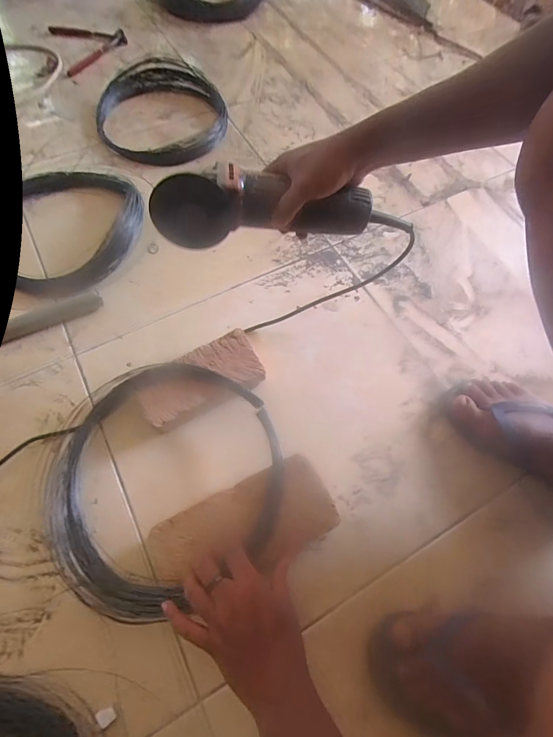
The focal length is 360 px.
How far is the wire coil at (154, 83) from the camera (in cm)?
73.2
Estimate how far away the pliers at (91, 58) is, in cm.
84.6
